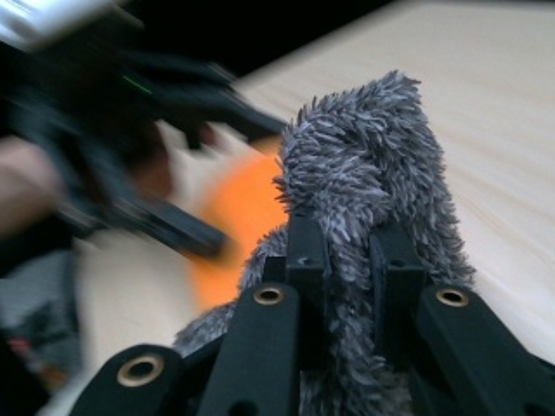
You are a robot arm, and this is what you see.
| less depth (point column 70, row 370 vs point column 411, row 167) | point column 411, row 167 |
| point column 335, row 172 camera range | 9 cm |
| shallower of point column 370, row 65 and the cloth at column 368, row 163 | the cloth at column 368, row 163 |
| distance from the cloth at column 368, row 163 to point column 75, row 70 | 16 cm |
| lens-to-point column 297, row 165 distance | 9 cm |
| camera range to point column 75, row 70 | 19 cm |
